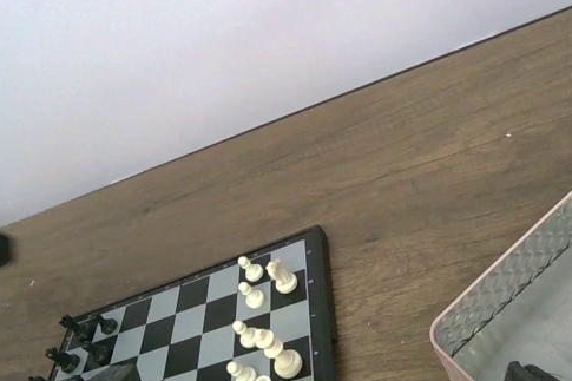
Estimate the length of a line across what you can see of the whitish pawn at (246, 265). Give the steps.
Physical size ≈ 2.5 cm
Opposite edges: (239, 258), (260, 278)
Size in the image = √((260 - 239)² + (278 - 258)²) = 29 px
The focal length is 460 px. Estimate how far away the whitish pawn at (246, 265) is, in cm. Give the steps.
Depth = focal length × physical size / size in the image = 460 × 2.5 / 29 = 39.7 cm
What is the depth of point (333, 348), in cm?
31.9
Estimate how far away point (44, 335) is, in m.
0.504
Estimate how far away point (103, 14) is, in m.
0.535
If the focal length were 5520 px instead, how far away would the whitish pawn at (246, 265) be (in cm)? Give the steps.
Depth = focal length × physical size / size in the image = 5520 × 2.5 / 29 = 475.9 cm
